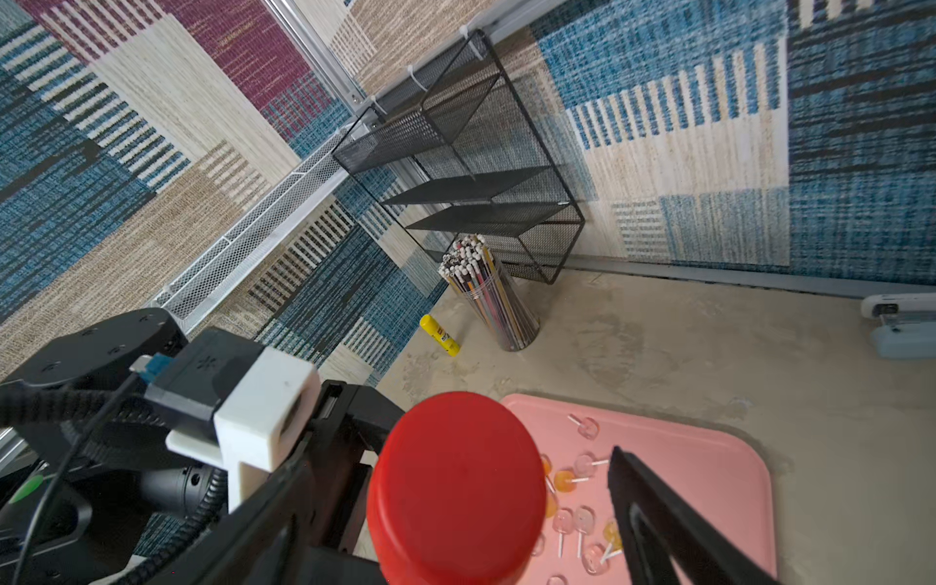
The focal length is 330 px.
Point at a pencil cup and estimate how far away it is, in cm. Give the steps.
Pixel: (512, 321)
Endpoints: (484, 321), (519, 296)
Apparent size = √((519 - 484)² + (321 - 296)²) = 43 px
Actual size ≈ 6.6 cm
Depth = focal length · actual size / apparent size = 330 · 6.6 / 43 = 50.7 cm
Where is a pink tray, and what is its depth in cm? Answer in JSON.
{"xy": [710, 466], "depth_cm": 32.1}
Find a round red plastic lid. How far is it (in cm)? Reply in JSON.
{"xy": [456, 494], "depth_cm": 8.4}
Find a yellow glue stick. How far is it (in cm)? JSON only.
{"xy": [427, 321], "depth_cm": 60.1}
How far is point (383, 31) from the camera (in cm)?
50.6
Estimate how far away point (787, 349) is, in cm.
35.0
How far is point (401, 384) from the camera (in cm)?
68.4
